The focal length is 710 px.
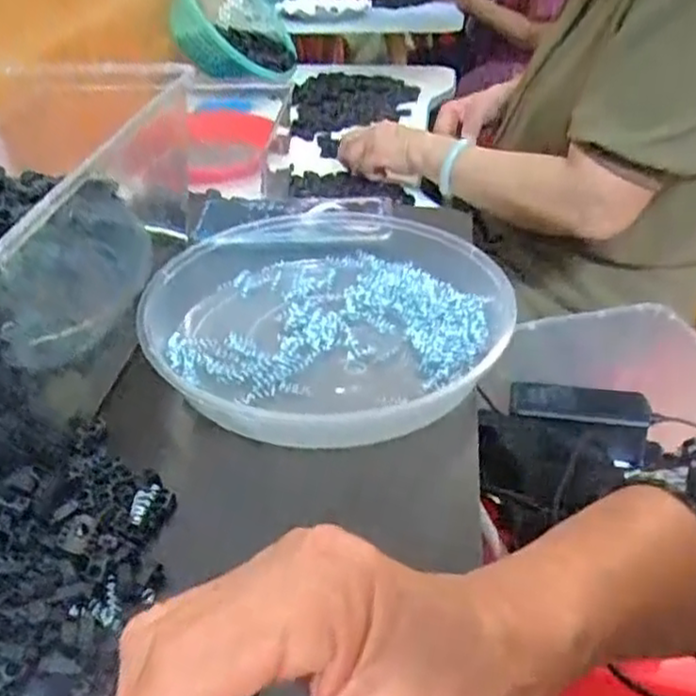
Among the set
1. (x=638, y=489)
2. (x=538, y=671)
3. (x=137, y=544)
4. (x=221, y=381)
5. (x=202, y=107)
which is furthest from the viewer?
(x=202, y=107)

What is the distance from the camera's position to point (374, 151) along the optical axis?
86.4 centimetres

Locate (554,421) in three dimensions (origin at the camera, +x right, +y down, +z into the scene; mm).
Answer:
(199, 71, 692)

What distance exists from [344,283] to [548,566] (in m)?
0.330

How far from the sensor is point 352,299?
506mm

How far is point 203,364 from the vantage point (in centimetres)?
44.9

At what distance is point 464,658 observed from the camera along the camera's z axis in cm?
17.5

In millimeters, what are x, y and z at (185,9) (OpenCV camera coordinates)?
(-256, -530, 1109)

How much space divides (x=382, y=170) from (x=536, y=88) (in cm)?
20.7

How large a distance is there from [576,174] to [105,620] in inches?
24.61

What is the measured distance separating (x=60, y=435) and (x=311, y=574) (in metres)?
0.256

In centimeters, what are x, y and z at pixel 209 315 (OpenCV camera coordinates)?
(-9.7, -2.2, 49.4)

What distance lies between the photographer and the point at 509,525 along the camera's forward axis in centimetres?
52.7

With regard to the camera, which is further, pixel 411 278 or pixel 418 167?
pixel 418 167

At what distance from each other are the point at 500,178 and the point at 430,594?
682 millimetres

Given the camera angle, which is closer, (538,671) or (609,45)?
(538,671)

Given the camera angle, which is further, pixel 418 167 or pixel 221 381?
pixel 418 167

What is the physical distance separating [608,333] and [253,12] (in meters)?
1.010

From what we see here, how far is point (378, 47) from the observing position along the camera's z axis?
4.963ft

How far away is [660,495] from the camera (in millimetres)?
286

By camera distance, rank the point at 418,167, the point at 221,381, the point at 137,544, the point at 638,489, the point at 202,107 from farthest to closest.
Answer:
1. the point at 202,107
2. the point at 418,167
3. the point at 221,381
4. the point at 137,544
5. the point at 638,489

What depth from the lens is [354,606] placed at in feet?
0.541

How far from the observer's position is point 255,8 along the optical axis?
1386mm
